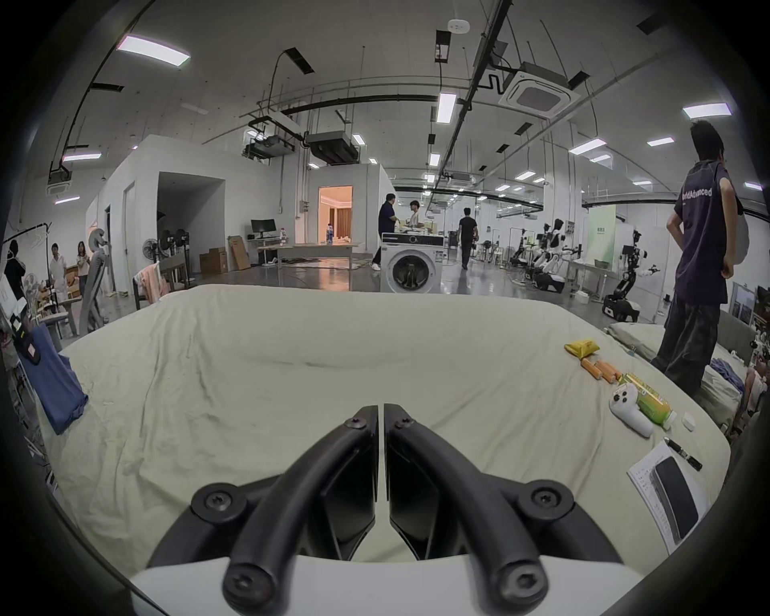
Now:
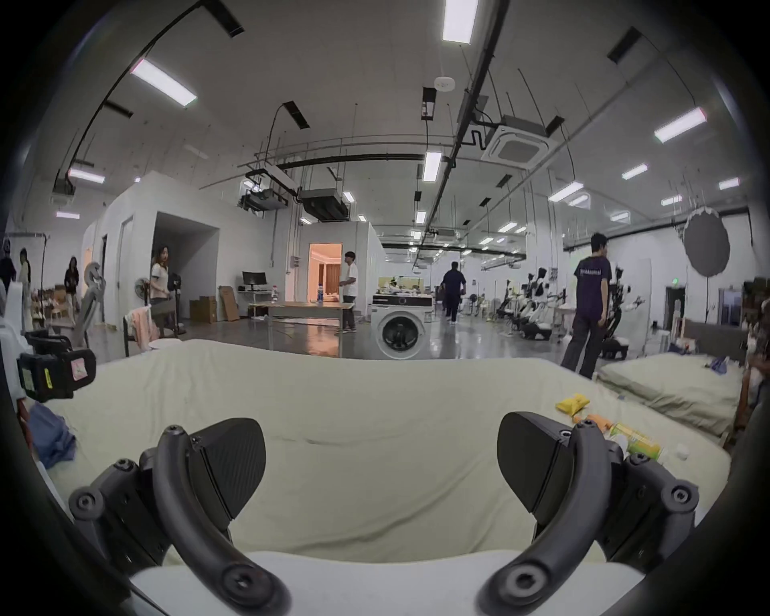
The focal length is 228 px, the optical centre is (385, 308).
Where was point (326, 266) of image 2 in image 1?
[337, 210]
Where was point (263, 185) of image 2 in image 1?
[267, 133]
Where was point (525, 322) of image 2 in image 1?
[539, 272]
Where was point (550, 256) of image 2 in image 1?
[568, 210]
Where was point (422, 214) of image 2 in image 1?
[436, 157]
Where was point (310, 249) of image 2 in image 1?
[319, 193]
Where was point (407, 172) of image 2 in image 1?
[420, 114]
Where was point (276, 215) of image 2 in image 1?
[283, 161]
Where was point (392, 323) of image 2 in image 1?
[403, 263]
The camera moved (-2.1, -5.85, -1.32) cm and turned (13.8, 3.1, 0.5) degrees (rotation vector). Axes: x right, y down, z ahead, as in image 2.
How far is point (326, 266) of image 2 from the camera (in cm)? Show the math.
Same point in image 1: (337, 210)
Lens distortion: too large to triangulate
Depth ≈ 745.8 cm
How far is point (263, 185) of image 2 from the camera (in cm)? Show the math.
Same point in image 1: (267, 133)
Lens distortion: too large to triangulate
Depth ≈ 546.8 cm
